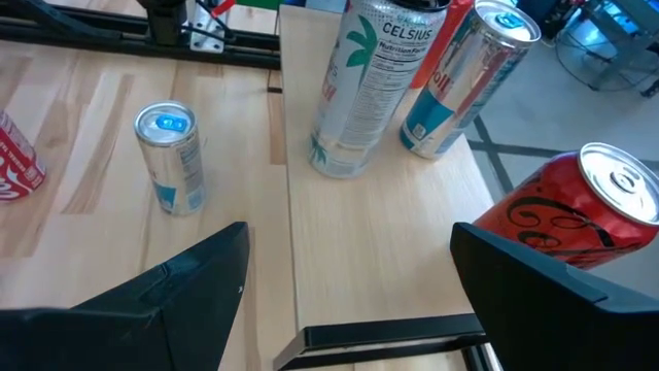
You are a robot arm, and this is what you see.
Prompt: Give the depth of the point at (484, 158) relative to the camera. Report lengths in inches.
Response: 73.1 in or so.

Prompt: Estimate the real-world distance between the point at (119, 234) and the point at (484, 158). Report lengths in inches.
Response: Around 73.2 in, point to point.

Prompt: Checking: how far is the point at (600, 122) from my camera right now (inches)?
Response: Its depth is about 93.1 in.

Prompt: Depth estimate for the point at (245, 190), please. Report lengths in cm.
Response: It's about 43.2 cm away.

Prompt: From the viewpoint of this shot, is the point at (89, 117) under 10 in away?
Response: No.

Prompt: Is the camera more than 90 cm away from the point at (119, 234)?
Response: No.

